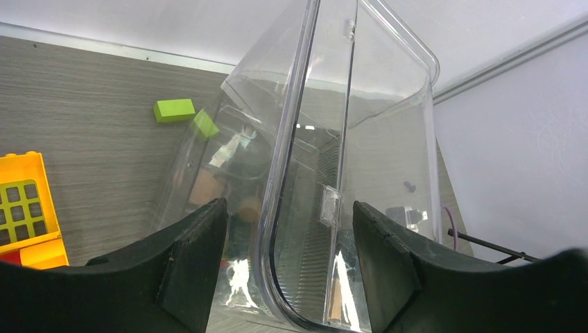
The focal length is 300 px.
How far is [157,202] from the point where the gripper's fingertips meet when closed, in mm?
313

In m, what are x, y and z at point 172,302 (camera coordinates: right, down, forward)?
(-0.034, 0.037, 0.082)

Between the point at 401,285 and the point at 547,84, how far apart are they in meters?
0.941

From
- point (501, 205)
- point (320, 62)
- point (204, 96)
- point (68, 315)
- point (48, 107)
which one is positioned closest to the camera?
point (68, 315)

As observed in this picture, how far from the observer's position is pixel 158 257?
76mm

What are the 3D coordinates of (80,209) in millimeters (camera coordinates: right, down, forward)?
(-251, 48, 349)

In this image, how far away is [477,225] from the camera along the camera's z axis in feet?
2.903

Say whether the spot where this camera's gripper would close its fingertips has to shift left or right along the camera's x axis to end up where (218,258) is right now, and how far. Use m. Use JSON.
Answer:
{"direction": "left", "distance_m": 0.031}

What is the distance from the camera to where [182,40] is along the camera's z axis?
469 millimetres

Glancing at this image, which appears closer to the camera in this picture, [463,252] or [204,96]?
[204,96]

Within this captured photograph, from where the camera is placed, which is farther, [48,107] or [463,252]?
[463,252]

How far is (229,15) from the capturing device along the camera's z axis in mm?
446

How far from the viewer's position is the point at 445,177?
3.000 feet

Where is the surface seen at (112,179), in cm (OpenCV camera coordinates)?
(-23.0, 1.4, 37.9)

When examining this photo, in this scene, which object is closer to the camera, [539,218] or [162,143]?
[162,143]

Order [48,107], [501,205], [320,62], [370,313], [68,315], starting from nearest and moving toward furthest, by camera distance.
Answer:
[68,315] < [370,313] < [320,62] < [48,107] < [501,205]

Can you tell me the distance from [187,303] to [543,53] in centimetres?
100.1

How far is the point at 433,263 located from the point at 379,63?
0.671ft

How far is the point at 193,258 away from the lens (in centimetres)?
9.9

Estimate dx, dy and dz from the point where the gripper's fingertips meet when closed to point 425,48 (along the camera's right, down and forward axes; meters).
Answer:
(0.125, -0.130, 0.128)

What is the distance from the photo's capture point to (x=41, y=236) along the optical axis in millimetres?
282

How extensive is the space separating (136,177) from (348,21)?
330mm

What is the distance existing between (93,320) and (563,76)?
1.003m

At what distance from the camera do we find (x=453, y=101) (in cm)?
93.1

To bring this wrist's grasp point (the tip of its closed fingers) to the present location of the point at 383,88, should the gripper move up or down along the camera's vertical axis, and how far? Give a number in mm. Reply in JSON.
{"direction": "up", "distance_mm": 82}

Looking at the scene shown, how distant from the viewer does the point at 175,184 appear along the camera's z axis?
1.379 ft

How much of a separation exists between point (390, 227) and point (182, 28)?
45.8 centimetres
